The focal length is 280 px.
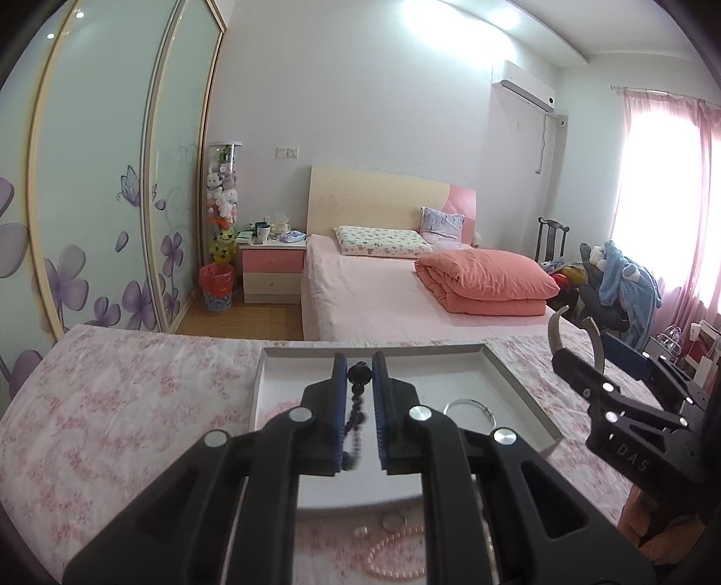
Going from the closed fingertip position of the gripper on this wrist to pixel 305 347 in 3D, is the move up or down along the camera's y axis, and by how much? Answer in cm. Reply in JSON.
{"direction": "down", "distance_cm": 3.4}

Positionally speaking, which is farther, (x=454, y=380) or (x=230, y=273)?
(x=230, y=273)

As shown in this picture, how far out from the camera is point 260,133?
1770mm

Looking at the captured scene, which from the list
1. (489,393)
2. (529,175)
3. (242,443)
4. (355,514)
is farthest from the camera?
(529,175)

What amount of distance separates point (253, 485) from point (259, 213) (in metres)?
2.238

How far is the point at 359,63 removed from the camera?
65.57 inches

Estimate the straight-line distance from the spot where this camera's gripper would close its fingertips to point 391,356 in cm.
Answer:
24.8

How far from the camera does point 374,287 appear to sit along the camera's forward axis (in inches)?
55.54

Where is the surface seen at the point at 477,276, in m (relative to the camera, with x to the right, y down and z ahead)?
(0.544, -0.082, 1.199)

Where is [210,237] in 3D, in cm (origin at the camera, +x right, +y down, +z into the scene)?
(-115.5, -43.7, 189.2)

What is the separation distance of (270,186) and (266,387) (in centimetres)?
199.9

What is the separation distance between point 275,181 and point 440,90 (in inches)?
65.07

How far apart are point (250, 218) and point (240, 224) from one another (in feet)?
0.317

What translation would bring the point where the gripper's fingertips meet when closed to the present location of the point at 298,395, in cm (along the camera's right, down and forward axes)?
(-7.1, 8.5, 17.4)

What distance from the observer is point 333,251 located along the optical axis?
1805mm

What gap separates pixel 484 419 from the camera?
294 millimetres

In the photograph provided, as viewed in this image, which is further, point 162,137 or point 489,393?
point 162,137

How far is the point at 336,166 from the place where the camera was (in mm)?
2014

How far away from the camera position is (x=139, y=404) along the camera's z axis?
0.754ft

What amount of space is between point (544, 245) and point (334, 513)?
114.74 inches

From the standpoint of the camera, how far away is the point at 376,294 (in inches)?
52.82

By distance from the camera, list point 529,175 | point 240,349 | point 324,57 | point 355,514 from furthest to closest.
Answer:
point 529,175 > point 324,57 > point 240,349 > point 355,514

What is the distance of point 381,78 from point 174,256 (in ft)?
6.773

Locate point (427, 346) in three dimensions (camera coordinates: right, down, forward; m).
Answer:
(0.096, 0.075, 0.380)

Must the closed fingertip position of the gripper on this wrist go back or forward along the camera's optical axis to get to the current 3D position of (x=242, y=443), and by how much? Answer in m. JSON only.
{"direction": "back", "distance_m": 0.066}

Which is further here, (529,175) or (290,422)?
(529,175)

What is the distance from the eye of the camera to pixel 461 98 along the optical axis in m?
1.934
